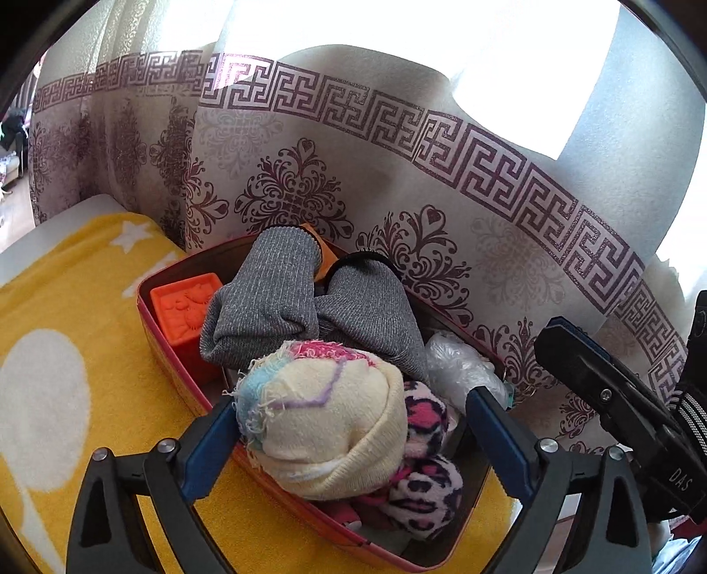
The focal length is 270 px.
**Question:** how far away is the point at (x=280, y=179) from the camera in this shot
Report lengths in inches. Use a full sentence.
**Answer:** From the lens, the point at (x=280, y=179) is about 10.0 in away.

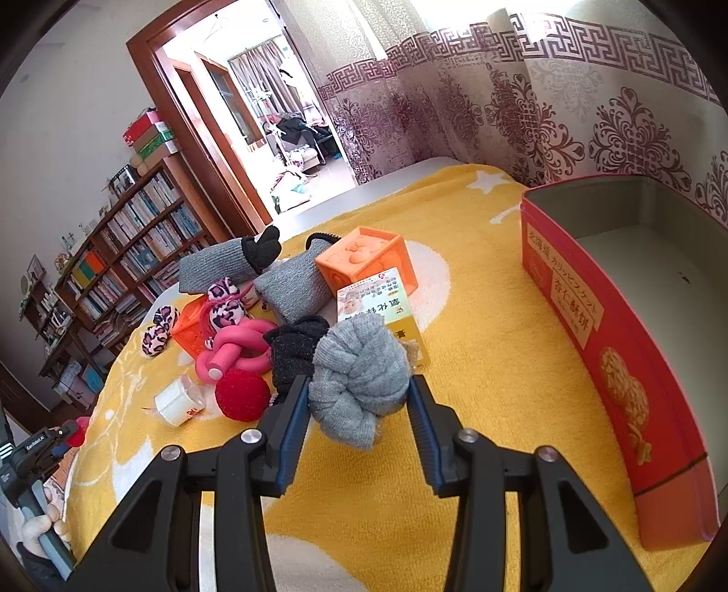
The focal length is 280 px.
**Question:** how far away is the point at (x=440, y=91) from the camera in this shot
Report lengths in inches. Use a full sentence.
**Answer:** From the lens, the point at (x=440, y=91) is about 12.9 in away.

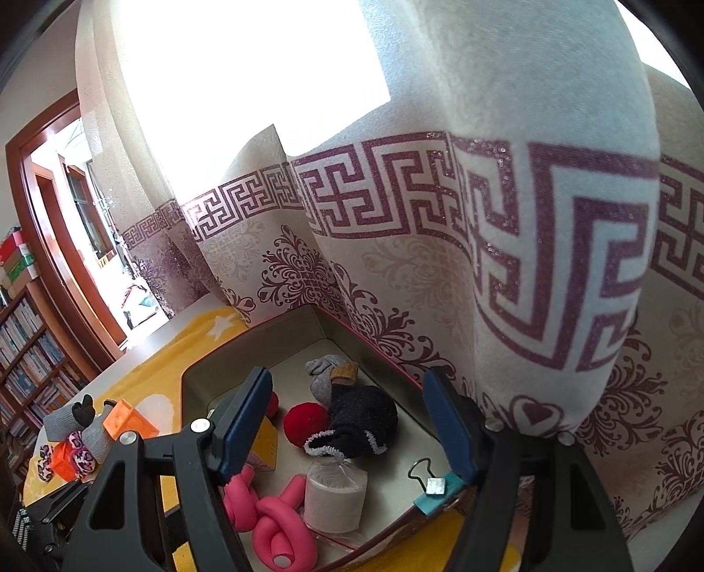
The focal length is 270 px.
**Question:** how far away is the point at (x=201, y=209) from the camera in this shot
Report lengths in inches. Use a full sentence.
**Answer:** From the lens, the point at (x=201, y=209) is about 9.9 in away.

